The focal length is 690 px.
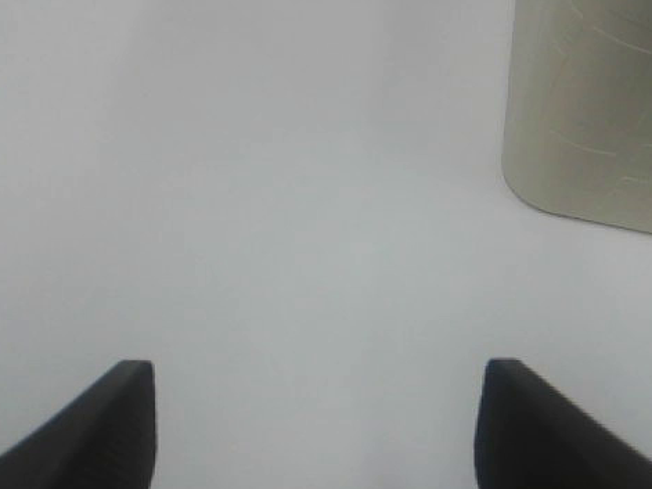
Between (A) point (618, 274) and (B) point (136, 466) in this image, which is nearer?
(B) point (136, 466)

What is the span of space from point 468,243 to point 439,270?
26 mm

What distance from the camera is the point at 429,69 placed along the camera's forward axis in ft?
1.490

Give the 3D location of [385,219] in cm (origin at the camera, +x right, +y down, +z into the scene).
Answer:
(3.4, -1.4, 39.2)

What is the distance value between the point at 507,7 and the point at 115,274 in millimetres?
326

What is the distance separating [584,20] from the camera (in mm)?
281

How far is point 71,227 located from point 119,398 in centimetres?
29.5

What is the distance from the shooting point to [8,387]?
327 mm

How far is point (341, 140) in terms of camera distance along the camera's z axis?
41.9 centimetres

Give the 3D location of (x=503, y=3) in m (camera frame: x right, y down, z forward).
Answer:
(0.125, -0.171, 0.491)

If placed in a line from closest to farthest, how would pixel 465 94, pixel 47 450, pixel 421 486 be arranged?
pixel 47 450, pixel 421 486, pixel 465 94

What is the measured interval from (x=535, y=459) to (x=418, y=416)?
0.245 m

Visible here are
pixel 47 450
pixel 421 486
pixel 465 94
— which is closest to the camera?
pixel 47 450

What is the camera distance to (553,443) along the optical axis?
91mm

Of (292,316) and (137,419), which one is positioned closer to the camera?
(137,419)

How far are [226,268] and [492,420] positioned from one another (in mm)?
268

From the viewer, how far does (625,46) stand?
0.908 ft

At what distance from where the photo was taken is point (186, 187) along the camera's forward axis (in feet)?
1.287

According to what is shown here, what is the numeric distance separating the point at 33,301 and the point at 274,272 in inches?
4.80

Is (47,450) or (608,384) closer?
(47,450)

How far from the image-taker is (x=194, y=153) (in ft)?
1.331

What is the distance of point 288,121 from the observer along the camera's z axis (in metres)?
0.424

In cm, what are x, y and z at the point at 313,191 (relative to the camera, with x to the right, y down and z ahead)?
(-0.7, -3.0, 39.8)
